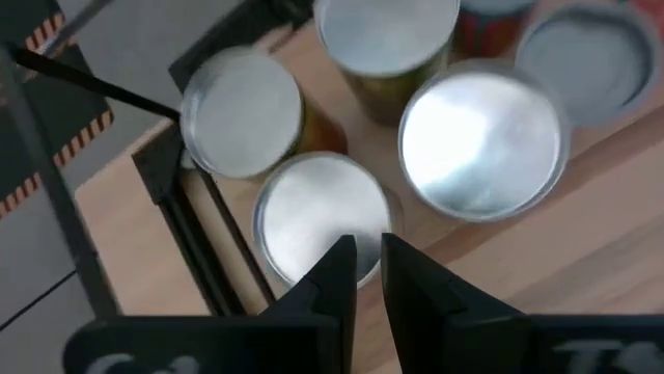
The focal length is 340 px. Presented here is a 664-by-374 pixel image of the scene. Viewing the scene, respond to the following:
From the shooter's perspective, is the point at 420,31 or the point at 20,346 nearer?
the point at 420,31

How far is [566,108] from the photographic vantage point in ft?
0.562

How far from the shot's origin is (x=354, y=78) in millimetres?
170

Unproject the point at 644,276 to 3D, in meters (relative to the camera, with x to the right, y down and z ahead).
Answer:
(0.223, 0.062, 0.240)

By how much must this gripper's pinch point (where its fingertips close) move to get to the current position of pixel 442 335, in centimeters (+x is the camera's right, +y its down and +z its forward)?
(0.9, 0.6, -5.1)

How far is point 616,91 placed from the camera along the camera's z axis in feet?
0.552

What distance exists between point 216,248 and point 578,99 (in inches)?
11.90

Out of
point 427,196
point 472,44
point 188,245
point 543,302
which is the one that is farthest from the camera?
point 188,245

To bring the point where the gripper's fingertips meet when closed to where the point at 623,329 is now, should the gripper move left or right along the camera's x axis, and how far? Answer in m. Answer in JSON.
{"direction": "right", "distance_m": 0.020}

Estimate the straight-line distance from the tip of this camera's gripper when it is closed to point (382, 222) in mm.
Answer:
40

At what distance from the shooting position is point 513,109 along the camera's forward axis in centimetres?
14.0

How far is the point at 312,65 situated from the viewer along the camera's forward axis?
10.68 inches

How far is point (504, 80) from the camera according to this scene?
142mm

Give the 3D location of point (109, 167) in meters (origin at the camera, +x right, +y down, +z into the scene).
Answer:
(-0.249, -0.025, 0.367)

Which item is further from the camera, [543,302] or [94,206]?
[94,206]

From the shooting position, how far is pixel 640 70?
0.166m

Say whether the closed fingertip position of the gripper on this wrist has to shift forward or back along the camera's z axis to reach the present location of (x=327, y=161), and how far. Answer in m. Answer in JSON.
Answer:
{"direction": "forward", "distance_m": 0.047}

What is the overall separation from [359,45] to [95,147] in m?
1.654

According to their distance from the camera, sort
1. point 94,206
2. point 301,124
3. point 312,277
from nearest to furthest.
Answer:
point 312,277 < point 301,124 < point 94,206

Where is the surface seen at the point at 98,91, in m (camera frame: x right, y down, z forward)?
(-0.157, -0.065, 0.220)

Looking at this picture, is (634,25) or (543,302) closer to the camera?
(634,25)

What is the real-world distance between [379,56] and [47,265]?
1863 millimetres

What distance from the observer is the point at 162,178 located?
323 millimetres

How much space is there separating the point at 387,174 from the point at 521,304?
0.147m

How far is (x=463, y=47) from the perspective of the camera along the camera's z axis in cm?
22.5

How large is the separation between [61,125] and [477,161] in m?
1.896

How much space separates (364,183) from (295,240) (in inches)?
1.65
